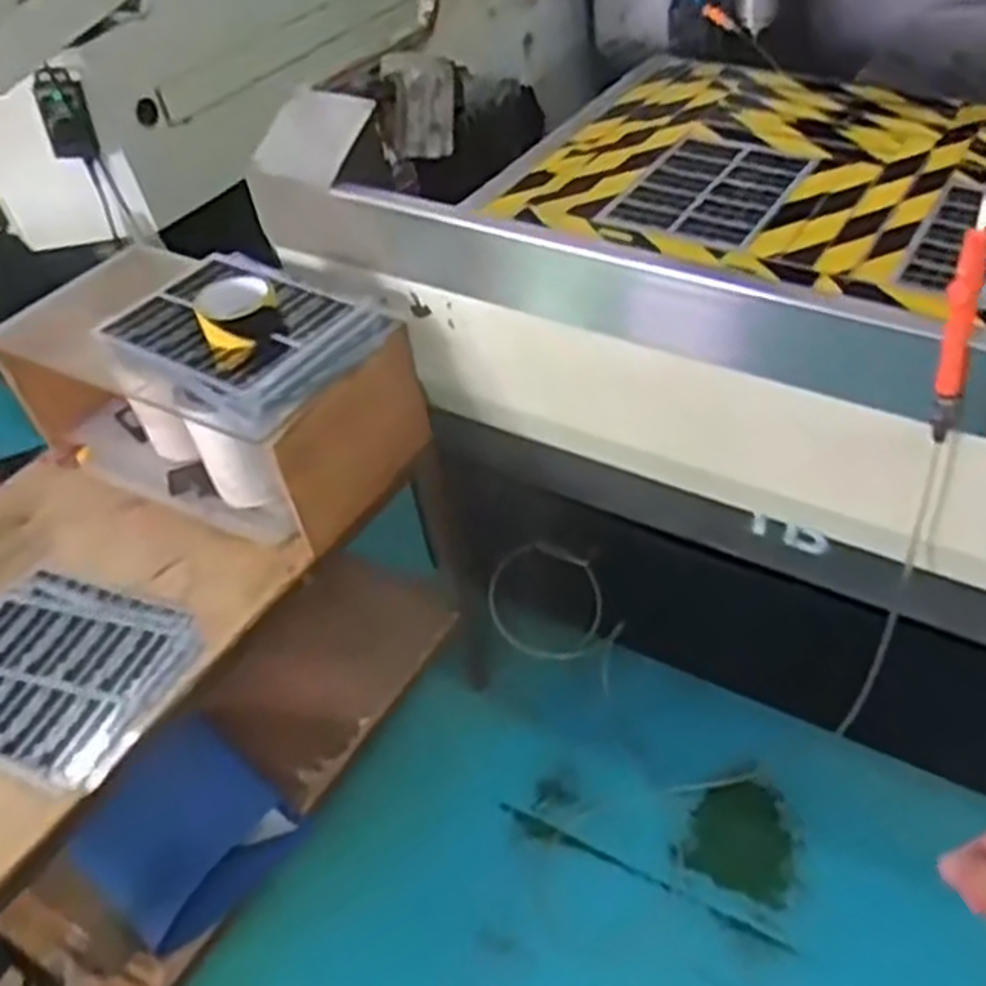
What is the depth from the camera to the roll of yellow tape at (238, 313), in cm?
109.2
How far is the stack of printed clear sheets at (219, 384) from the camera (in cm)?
114.6
